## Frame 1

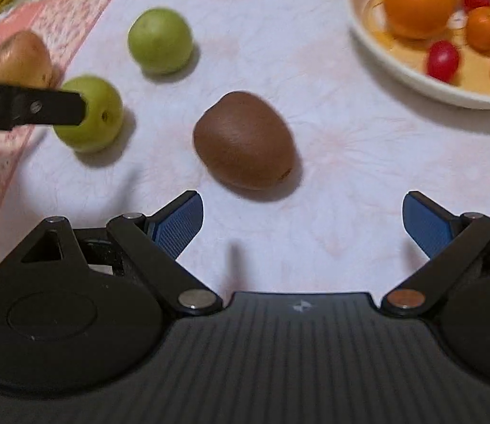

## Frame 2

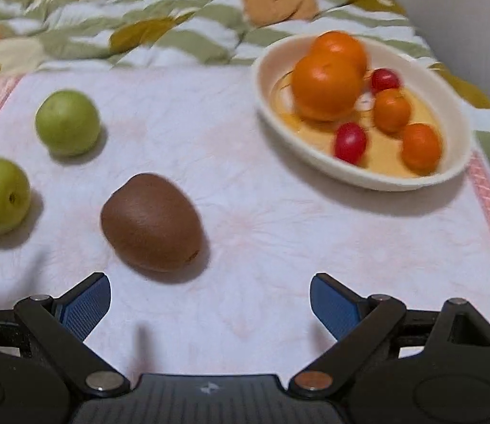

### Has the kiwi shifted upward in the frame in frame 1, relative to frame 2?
Yes

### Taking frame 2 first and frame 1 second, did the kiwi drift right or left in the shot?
Right

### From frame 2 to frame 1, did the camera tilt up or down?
Down

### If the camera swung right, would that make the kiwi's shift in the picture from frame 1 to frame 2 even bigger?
Yes

